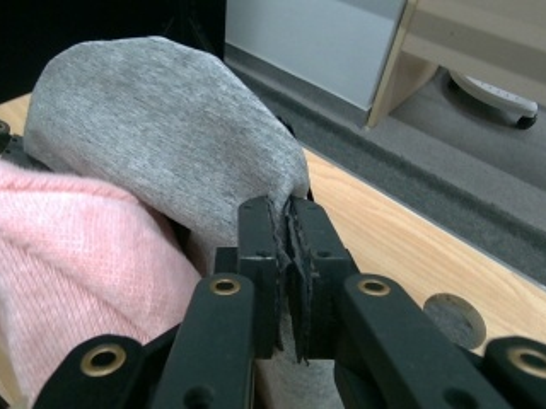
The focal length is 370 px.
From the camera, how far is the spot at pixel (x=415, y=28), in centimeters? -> 121.3 cm
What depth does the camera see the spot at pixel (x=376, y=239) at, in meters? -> 0.366 m
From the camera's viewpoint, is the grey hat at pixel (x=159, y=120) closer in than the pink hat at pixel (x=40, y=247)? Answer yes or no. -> No
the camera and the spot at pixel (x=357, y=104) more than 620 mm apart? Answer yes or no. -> Yes
